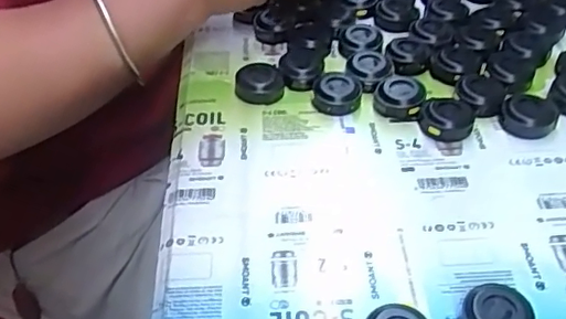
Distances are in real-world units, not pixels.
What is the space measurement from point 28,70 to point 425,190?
0.245m

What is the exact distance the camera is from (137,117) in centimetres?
53.3

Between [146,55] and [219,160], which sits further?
[146,55]

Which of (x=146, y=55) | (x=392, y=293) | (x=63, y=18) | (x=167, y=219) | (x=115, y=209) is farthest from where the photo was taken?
(x=115, y=209)

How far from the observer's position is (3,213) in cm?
50.5

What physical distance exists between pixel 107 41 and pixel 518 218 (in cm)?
25.4

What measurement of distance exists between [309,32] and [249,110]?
0.251ft

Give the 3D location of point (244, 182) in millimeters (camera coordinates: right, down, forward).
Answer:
(-21, 13, 350)

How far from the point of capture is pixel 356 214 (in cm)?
32.9

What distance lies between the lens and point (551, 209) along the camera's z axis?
1.080 ft

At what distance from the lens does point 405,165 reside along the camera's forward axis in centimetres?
35.7

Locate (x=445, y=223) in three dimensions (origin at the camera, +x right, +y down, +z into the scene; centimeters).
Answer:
(8.2, 3.2, 32.2)

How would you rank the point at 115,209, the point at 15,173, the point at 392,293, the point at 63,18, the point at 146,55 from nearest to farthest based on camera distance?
the point at 392,293
the point at 63,18
the point at 146,55
the point at 15,173
the point at 115,209

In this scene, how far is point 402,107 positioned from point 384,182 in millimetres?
58

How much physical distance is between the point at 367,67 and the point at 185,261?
174 millimetres

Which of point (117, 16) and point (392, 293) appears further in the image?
point (117, 16)

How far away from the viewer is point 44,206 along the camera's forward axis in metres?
0.516

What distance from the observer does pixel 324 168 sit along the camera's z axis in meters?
0.357

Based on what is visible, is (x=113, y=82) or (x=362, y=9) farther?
(x=362, y=9)

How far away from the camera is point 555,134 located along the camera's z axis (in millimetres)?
368

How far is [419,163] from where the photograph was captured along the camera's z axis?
14.04 inches

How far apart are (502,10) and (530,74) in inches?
2.85

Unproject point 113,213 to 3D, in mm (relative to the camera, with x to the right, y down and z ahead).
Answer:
(-147, 47, 551)
